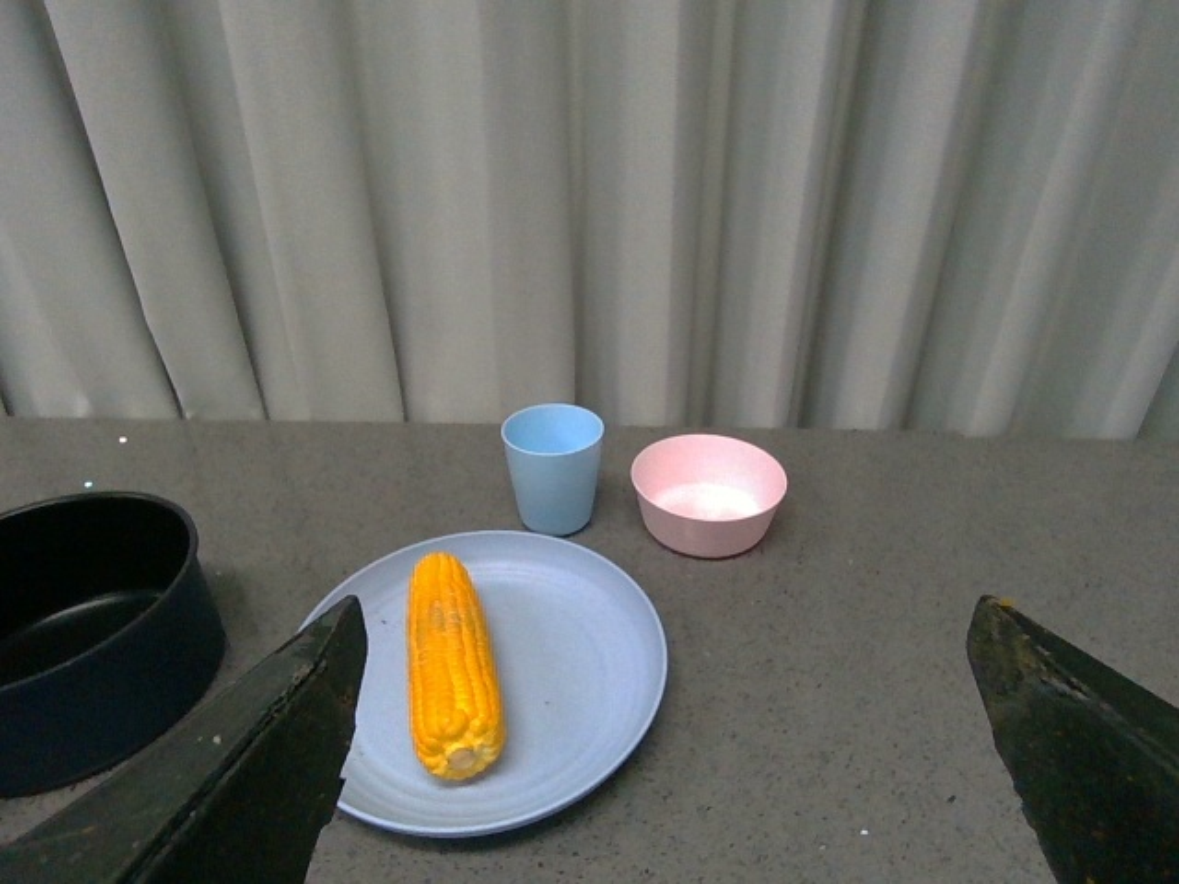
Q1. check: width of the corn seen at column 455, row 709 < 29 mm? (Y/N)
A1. N.

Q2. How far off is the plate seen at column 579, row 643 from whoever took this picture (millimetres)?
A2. 469 mm.

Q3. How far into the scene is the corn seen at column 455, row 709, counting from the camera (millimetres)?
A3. 369 mm.

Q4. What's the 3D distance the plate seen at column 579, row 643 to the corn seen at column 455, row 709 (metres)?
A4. 0.117 m.

